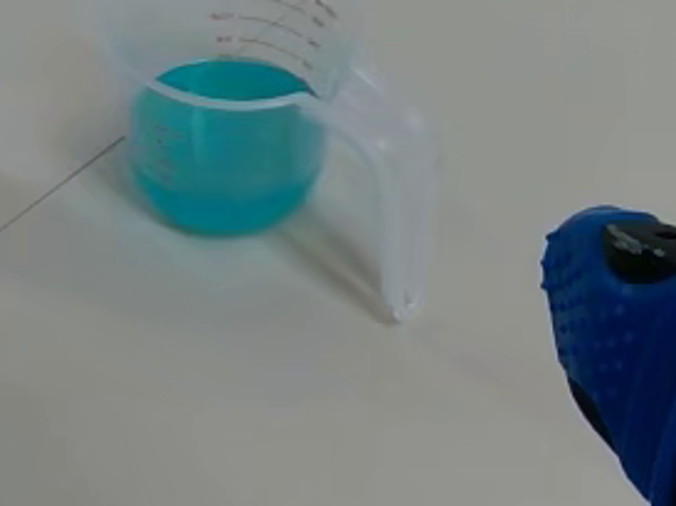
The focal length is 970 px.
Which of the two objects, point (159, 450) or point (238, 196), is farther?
point (238, 196)

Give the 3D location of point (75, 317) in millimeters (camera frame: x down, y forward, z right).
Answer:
(23, 346, -96)

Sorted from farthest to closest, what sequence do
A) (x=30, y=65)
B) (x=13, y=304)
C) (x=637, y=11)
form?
1. (x=637, y=11)
2. (x=30, y=65)
3. (x=13, y=304)

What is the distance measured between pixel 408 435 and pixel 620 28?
23.9 cm

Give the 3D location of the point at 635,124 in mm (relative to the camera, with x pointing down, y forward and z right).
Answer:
(-55, 425, 126)

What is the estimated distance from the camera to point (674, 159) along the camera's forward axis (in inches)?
16.32

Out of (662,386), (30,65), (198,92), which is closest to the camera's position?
(662,386)

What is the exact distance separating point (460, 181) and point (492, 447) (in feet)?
0.382

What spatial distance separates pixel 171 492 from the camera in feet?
1.017

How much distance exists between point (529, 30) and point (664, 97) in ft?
0.222

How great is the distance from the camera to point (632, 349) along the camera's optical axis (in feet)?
0.333

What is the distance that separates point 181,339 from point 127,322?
21 millimetres

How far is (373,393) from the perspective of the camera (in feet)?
1.108

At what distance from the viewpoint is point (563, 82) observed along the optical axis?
1.435ft

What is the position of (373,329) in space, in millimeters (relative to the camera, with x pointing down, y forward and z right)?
(27, 353, 12)

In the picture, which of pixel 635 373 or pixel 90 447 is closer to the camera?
pixel 635 373

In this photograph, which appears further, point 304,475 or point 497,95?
point 497,95

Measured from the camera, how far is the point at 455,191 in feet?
1.297

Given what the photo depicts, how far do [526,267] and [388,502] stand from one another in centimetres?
11.1

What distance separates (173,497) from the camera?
0.309 m

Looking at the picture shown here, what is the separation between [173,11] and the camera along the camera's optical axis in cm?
36.7

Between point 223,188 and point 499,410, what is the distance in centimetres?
12.3

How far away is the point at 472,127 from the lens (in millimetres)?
418
